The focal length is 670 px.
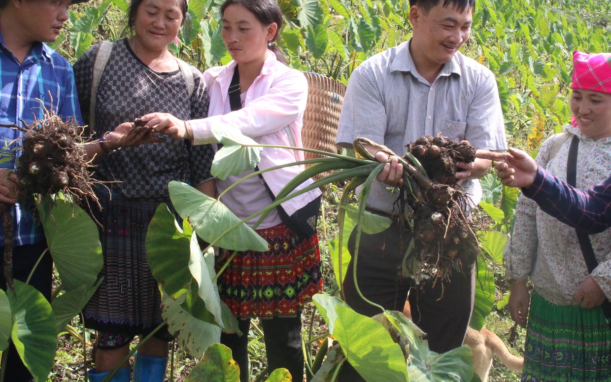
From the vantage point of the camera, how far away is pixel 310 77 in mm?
2449

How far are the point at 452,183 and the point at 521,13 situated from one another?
37.8 ft

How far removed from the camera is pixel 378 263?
211cm

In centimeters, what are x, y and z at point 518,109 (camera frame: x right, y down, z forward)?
(187, -71, 579)

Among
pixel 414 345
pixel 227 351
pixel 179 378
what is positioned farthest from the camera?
pixel 179 378

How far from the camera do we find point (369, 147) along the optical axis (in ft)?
6.17

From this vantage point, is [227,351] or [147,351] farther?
[147,351]

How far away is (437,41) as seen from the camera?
1.98 m

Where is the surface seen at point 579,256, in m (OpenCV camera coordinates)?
(0.82, 0.19, 1.96)

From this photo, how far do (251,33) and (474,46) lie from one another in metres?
6.96

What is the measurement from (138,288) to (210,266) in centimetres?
45

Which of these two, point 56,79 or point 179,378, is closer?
point 56,79

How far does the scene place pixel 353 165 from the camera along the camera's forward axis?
184 cm

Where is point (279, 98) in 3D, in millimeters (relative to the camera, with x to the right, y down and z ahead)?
(-78, -284, 2052)

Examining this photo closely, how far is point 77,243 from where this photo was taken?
5.82 feet

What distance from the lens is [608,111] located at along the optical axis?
1.94 m

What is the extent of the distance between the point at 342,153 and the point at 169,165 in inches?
23.2

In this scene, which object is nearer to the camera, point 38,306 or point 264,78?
point 38,306

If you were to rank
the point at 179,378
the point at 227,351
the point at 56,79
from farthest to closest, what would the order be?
the point at 179,378 → the point at 56,79 → the point at 227,351

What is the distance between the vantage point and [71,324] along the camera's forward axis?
9.33 ft

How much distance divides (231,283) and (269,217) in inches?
9.5

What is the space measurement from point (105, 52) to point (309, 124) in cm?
78

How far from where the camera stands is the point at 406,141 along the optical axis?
2.10 metres
